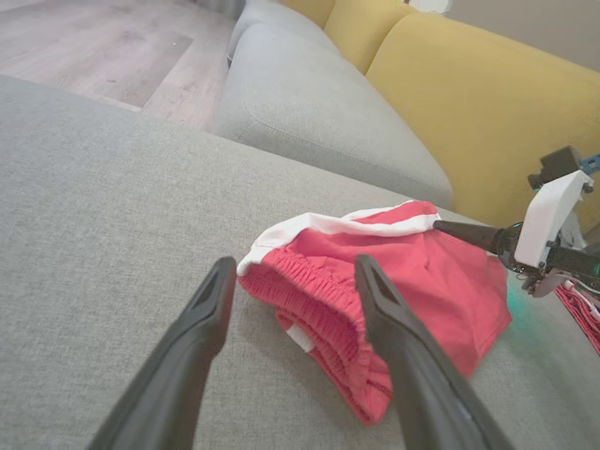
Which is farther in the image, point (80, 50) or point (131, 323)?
point (80, 50)

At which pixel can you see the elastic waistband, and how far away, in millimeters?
[325, 306], 168 millimeters

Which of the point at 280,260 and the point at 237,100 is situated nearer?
the point at 280,260

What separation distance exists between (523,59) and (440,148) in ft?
0.908

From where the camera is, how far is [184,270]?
7.86 inches

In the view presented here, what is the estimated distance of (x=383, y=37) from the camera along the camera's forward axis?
1511mm

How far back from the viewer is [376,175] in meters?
0.648

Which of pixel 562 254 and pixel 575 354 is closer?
pixel 562 254

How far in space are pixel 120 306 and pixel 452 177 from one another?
843 millimetres

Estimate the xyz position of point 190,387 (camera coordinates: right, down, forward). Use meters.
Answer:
(-0.023, 0.035, 0.063)

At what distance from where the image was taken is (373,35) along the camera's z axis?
1553 mm

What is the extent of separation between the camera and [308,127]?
0.611 meters

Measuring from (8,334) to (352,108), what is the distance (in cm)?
76.8

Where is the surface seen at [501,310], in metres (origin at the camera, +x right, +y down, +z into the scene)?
(0.187, 0.080, 0.279)

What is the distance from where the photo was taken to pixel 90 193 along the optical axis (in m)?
0.217

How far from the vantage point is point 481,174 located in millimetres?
744

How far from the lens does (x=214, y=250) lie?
22.1 centimetres

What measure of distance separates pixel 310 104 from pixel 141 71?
1.059 meters
